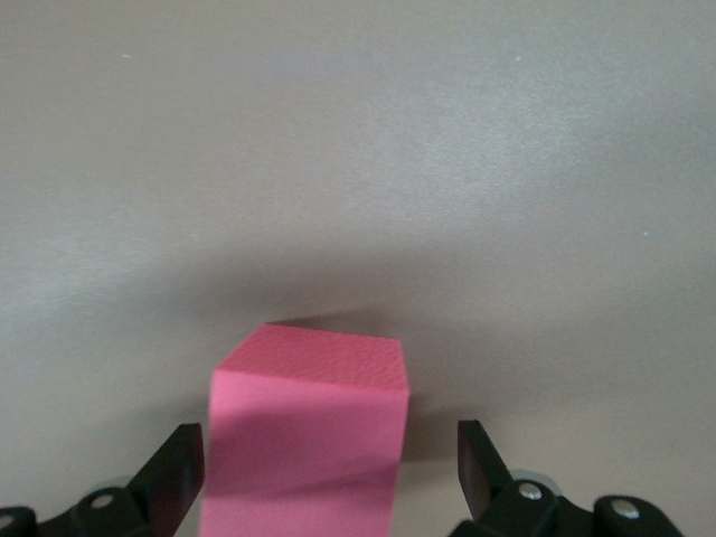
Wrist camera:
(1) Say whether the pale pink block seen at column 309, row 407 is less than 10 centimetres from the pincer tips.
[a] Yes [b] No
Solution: a
